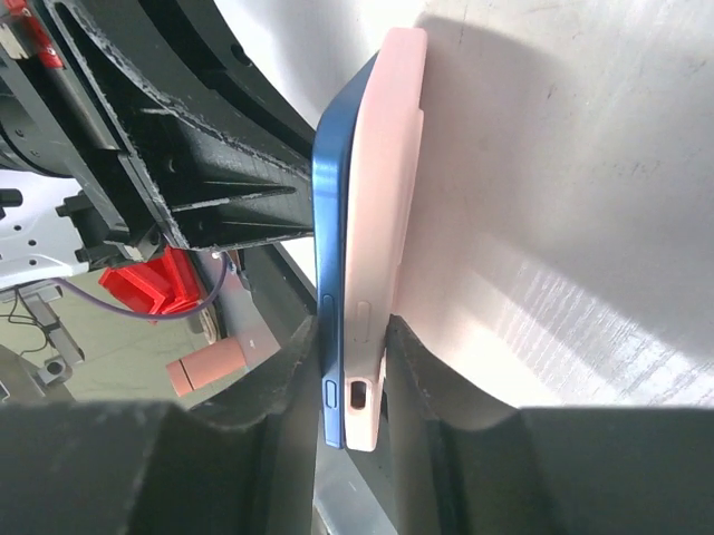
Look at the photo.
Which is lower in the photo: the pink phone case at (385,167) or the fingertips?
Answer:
the fingertips
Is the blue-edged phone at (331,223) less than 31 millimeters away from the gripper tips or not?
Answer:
no
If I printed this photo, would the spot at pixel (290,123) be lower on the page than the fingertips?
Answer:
no
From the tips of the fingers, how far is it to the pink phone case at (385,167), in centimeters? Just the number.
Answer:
6.6
